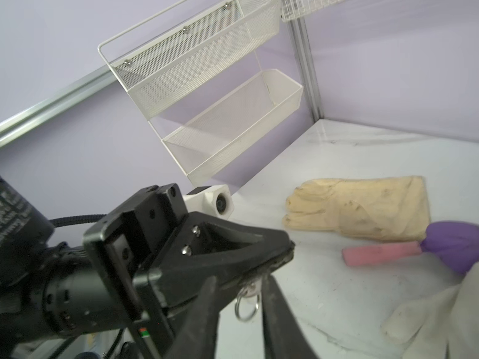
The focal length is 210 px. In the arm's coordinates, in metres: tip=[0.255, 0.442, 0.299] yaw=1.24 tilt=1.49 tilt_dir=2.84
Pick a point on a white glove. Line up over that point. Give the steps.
White glove: pixel (477, 321)
Going straight down, the gripper lands: below the image
Offset right in the image ≈ 0.171 m
Offset up in the image ≈ 0.053 m
Image right, in the arm's axes = (cos(yaw), sin(yaw)) = (cos(1.24), sin(1.24)) = (0.325, 0.946)
Image up, in the arm's axes = (-sin(yaw), cos(yaw)) = (-0.946, 0.325)
Move = offset right × image right + offset up × image up = 0.171 × (0.325, 0.946) + 0.053 × (-0.946, 0.325) = (0.005, 0.179) m
Target = tip + move = (0.255, 0.442) + (0.005, 0.179) = (0.260, 0.621) m
Length of the move = √(0.005² + 0.179²) = 0.179 m
Lined up to begin with (within 0.02 m)? 0.179 ≥ 0.02, so no
